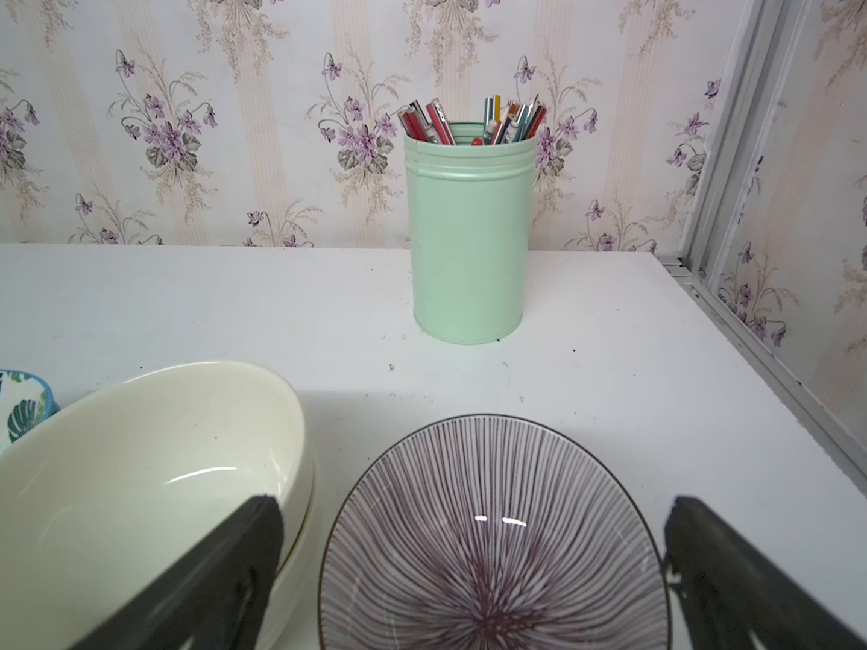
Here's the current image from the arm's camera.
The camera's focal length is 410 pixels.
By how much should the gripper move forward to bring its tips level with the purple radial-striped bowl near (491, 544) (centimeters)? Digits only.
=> 5.2
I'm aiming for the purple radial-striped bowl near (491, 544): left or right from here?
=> right
